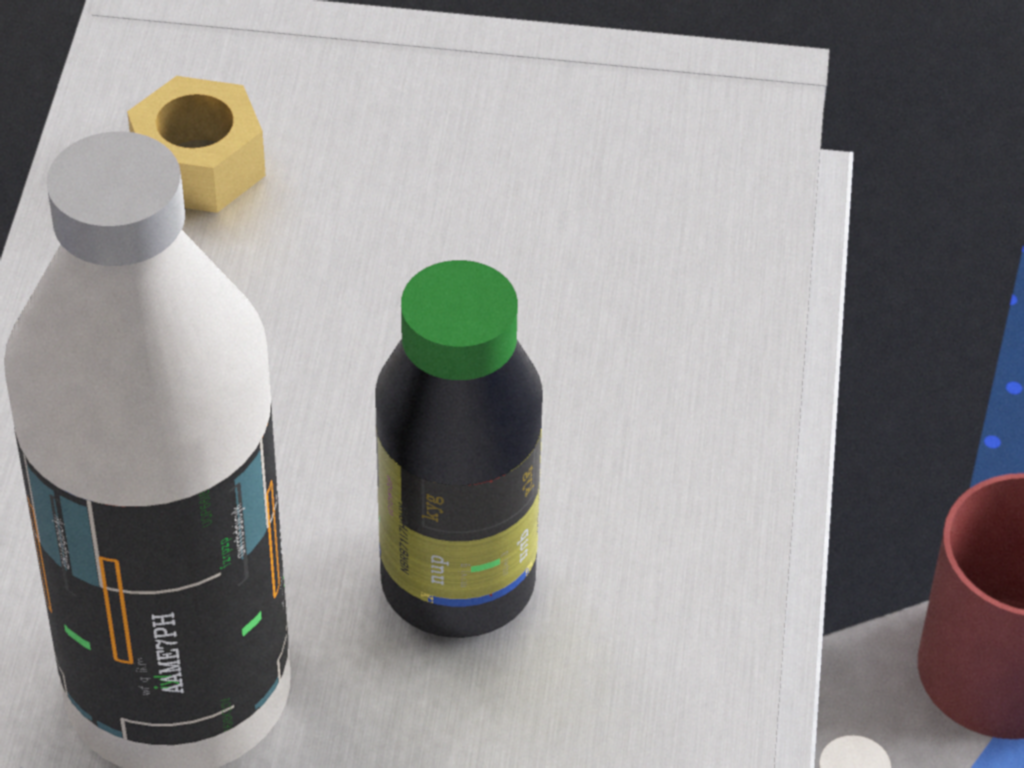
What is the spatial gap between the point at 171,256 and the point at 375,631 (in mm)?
183

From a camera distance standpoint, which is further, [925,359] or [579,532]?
[925,359]

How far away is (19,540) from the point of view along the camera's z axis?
2.692 feet

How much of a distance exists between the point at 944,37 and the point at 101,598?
3.623 ft

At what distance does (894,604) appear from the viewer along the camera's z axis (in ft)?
7.172

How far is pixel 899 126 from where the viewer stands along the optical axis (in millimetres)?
1766

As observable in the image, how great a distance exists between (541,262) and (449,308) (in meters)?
0.172

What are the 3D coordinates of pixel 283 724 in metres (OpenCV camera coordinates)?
(-0.063, 0.093, 0.781)

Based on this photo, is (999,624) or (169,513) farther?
(999,624)

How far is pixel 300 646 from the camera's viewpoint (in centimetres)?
79.8

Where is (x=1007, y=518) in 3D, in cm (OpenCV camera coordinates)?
(25.8, 7.0, 148.6)

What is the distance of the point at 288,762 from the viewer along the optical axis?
0.773 meters

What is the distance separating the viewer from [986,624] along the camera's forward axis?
142.2 centimetres

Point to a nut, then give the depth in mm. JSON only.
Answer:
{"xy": [211, 121], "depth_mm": 922}

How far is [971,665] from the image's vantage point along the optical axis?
57.14 inches

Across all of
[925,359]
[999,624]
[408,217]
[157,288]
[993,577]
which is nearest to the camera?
[157,288]

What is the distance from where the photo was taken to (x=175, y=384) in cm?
66.2

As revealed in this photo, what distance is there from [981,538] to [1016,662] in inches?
3.34
